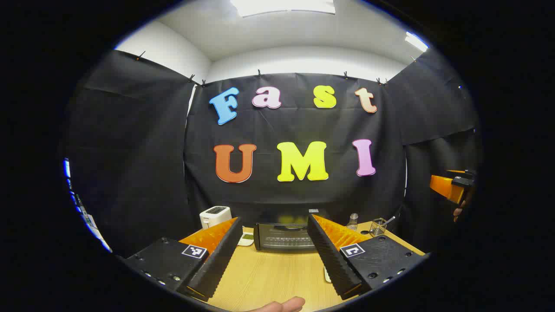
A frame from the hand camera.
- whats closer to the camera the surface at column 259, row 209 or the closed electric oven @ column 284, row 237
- The closed electric oven @ column 284, row 237.
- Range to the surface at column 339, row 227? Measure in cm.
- 10.2 cm.
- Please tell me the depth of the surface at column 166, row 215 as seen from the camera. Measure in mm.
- 625 mm.
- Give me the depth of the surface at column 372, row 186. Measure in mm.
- 746 mm.
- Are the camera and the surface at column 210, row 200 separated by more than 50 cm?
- Yes.
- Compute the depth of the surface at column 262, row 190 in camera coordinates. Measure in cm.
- 83.6 cm.
